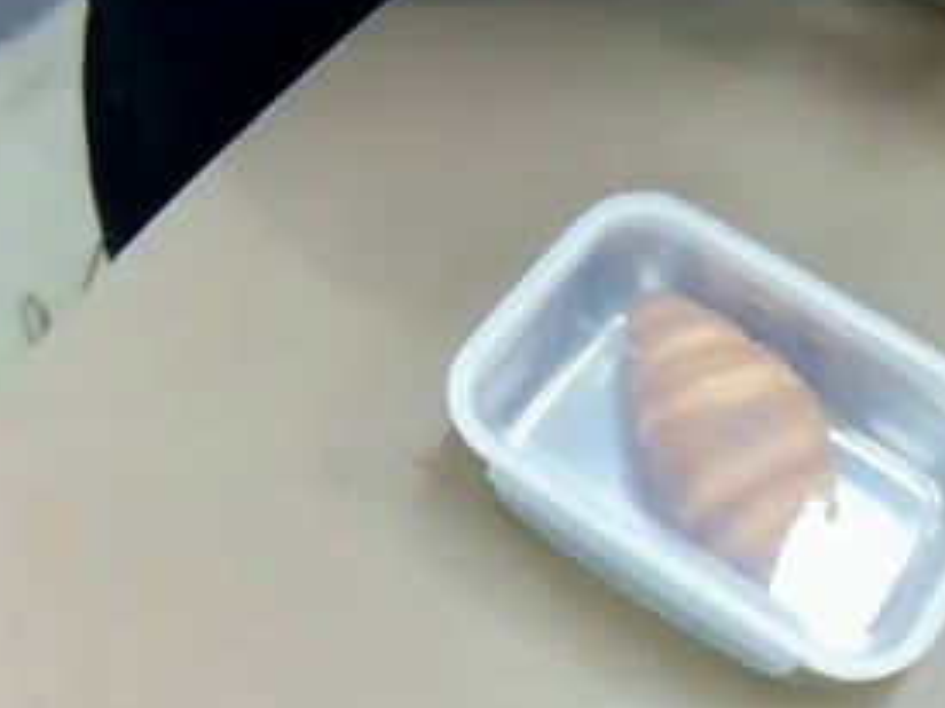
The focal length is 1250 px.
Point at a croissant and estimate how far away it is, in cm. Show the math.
Pixel: (733, 431)
Edge pixels: (630, 345), (802, 517)
Size in the image = sqrt((802 - 630)^2 + (517 - 345)^2) = 243 px
Actual size: about 9.5 cm
Depth = focal length * actual size / size in the image = 1250 * 9.5 / 243 = 48.9 cm
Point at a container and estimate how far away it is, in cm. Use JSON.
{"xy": [548, 386], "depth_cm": 49.5}
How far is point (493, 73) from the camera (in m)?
0.573
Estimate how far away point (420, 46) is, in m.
0.577
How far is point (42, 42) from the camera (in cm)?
172.3
